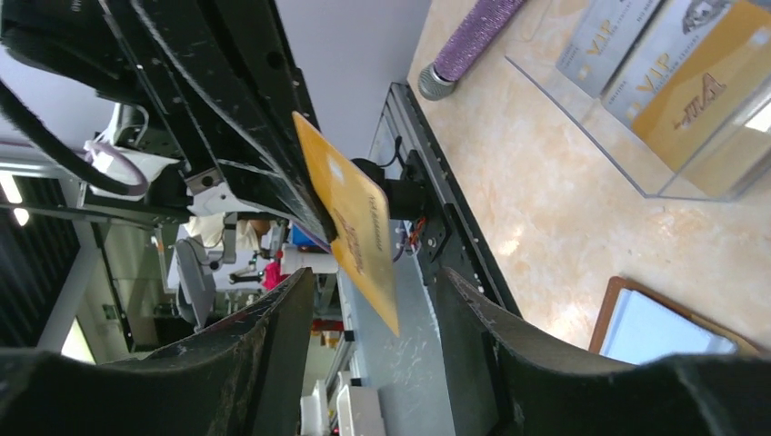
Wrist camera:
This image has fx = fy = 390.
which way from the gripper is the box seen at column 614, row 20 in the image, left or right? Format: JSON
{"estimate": "right"}

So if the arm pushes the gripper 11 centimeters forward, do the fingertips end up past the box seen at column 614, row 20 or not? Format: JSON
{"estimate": false}

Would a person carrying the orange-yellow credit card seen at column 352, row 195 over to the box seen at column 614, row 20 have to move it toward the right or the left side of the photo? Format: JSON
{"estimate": "right"}

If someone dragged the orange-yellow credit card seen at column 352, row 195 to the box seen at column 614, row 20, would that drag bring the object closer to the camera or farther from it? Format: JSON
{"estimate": "farther"}

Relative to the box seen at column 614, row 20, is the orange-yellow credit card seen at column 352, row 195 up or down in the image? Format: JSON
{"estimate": "down"}

